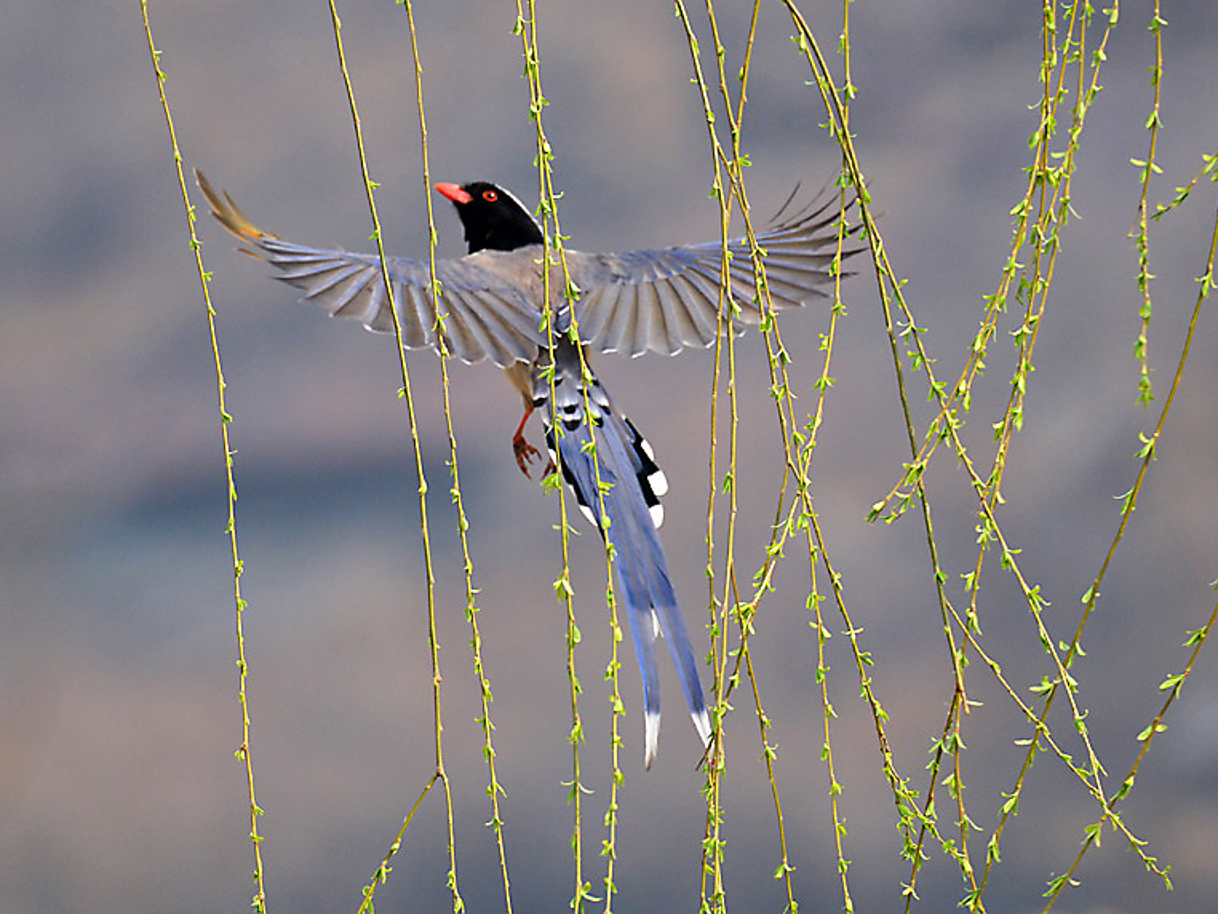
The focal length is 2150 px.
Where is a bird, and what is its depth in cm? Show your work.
Position in the image: (565, 347)
Opposite edges: (195, 174), (708, 711)
Size in the image = √((708 - 195)² + (711 - 174)²) = 743 px
Real size ≈ 62.0 cm
Depth = focal length × real size / size in the image = 2150 × 62.0 / 743 = 179.4 cm
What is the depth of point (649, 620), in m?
1.630
